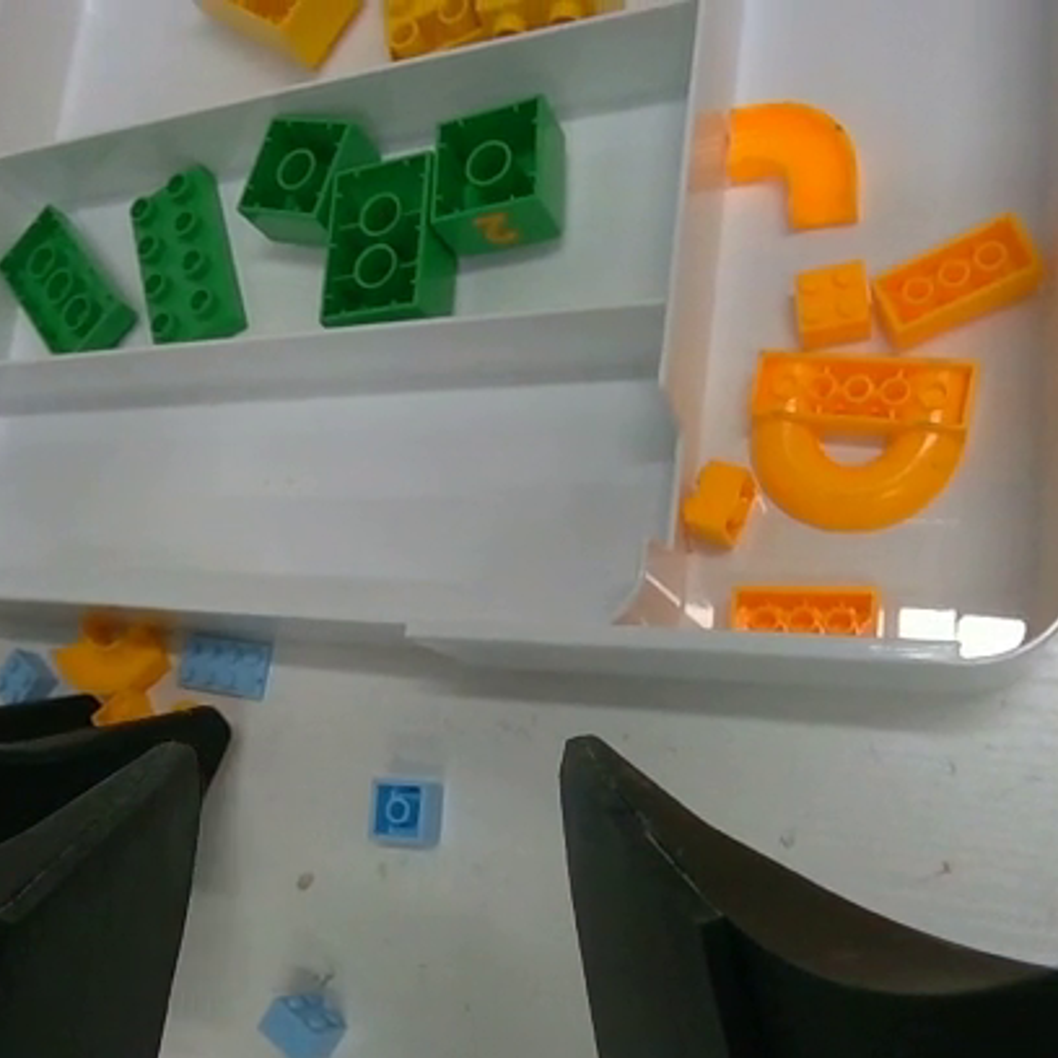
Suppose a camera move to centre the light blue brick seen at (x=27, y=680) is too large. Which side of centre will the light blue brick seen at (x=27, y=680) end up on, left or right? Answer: right
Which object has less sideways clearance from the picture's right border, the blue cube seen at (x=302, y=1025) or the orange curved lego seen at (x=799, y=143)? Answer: the orange curved lego
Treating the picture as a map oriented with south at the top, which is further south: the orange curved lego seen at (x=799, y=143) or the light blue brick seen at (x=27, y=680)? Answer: the orange curved lego
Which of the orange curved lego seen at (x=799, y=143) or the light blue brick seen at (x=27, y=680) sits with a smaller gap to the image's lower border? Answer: the light blue brick
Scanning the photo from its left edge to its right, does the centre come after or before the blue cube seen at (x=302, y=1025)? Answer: after
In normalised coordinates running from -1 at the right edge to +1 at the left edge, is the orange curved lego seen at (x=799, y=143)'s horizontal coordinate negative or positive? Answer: negative
